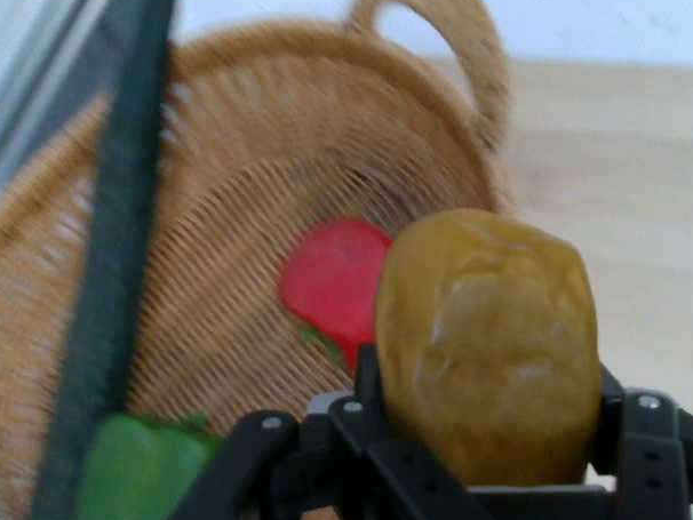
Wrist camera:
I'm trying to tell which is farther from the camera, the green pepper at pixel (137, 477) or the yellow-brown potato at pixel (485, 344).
green pepper
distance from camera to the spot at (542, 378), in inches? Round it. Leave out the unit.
5
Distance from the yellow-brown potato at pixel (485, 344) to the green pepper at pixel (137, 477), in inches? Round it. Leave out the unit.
10
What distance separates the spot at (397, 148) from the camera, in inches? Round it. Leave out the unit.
16
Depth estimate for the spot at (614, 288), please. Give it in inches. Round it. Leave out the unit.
14
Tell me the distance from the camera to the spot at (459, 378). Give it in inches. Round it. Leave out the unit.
5
